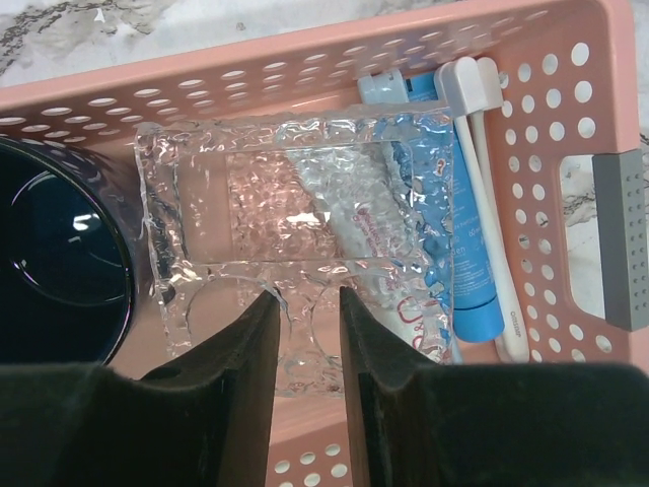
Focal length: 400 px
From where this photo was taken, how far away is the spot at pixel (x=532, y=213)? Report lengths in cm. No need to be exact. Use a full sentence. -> From the viewpoint of this photo, the spot at pixel (x=532, y=213) is 21 cm away.
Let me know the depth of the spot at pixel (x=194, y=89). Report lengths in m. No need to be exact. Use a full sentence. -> Seen from the camera, the spot at pixel (x=194, y=89) lies at a depth of 0.15 m.
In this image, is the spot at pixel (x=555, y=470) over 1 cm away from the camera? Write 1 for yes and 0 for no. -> 1
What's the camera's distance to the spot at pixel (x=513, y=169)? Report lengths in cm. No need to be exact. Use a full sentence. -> The distance between the lens and the spot at pixel (x=513, y=169) is 22 cm.
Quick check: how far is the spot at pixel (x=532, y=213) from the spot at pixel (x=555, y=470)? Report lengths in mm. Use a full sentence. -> The segment joining the spot at pixel (x=532, y=213) and the spot at pixel (x=555, y=470) has a length of 208 mm.
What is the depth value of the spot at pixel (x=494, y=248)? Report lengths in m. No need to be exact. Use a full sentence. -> The spot at pixel (x=494, y=248) lies at roughly 0.22 m from the camera.
